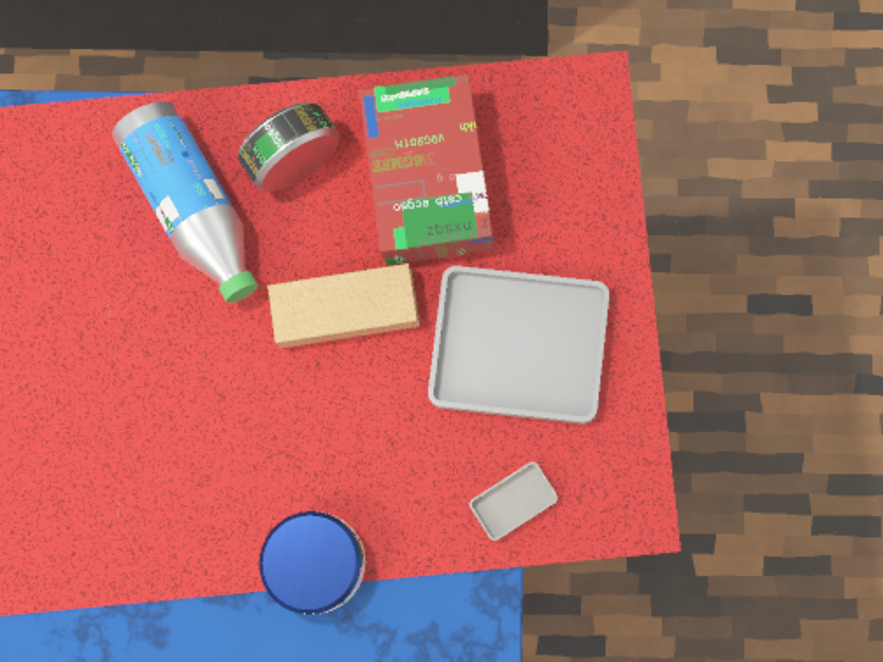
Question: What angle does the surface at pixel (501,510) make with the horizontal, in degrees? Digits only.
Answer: 0

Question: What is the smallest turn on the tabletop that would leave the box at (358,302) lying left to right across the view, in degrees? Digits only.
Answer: 8

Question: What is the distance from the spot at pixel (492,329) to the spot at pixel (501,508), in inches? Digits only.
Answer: 6

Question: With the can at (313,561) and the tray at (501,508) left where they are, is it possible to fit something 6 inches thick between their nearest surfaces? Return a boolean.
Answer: false

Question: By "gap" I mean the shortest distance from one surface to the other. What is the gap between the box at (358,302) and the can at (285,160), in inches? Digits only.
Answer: 3

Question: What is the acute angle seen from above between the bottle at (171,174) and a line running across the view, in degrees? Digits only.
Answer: 60

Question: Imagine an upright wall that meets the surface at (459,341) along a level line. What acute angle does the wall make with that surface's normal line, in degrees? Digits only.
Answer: 0

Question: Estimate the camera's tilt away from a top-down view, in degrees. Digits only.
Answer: 11

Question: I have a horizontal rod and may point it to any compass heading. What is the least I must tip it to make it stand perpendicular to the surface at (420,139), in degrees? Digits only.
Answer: 90

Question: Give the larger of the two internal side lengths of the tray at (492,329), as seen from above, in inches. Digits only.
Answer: 5

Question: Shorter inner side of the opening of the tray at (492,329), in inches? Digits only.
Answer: 4

